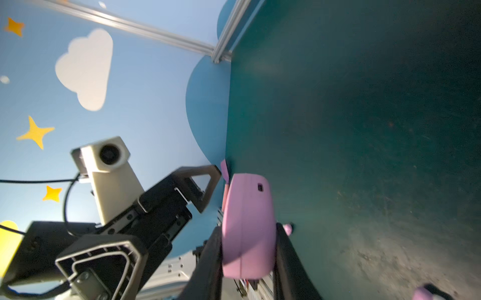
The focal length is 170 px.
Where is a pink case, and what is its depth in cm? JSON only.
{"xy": [249, 220], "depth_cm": 7.9}
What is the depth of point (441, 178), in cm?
16.5
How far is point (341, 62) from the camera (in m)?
0.278
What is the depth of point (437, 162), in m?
0.169
